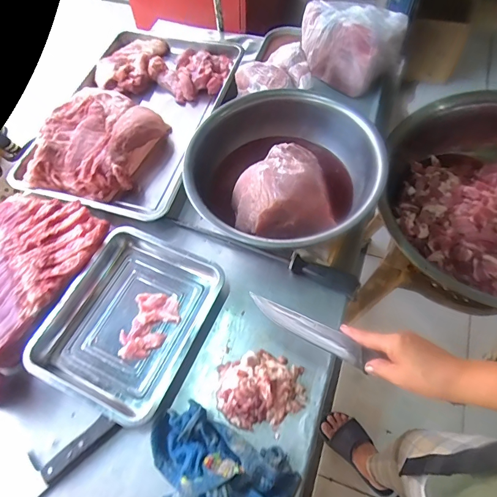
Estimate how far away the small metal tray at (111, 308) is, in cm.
67.8
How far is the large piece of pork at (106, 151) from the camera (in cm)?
85.3
